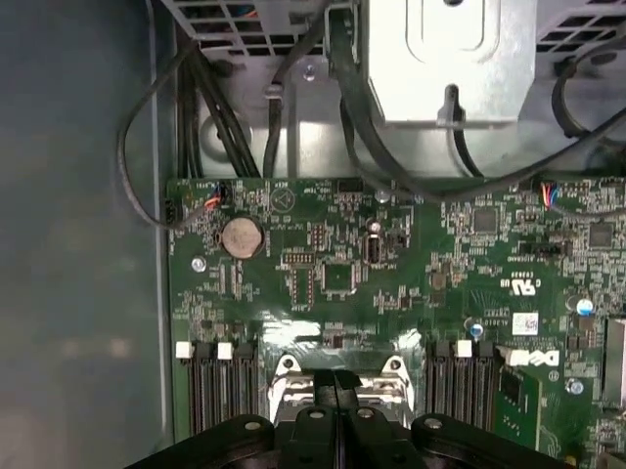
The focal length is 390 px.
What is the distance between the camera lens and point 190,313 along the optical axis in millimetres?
204

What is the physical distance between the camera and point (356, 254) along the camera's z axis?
0.199 meters

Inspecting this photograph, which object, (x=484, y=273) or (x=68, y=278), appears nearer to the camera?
(x=68, y=278)

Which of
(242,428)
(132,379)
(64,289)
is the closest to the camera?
(242,428)

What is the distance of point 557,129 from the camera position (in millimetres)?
203

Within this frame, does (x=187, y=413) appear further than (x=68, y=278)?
Yes

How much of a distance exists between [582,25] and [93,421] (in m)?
0.255

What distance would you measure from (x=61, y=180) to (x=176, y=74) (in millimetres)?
110

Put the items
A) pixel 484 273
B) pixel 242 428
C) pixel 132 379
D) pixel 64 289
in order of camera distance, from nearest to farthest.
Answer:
pixel 242 428 → pixel 64 289 → pixel 132 379 → pixel 484 273

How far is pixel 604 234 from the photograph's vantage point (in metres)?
0.193

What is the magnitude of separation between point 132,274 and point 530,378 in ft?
0.597

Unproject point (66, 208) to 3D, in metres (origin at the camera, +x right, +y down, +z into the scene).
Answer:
(-0.080, -0.010, 0.127)

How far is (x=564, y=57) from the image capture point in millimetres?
199

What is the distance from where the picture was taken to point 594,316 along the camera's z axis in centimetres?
19.6

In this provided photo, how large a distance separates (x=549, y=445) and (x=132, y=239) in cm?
23.3

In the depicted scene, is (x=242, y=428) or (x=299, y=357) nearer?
(x=242, y=428)

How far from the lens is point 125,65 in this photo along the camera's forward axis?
0.535ft

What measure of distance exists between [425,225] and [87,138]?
0.153 m

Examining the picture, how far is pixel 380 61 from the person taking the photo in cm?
11.2

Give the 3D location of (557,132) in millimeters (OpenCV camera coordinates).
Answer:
(131, -56, 204)

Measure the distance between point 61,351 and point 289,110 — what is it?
0.152 meters

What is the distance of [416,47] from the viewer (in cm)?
11.1

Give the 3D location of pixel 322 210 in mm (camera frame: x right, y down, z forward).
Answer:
(6, -14, 198)
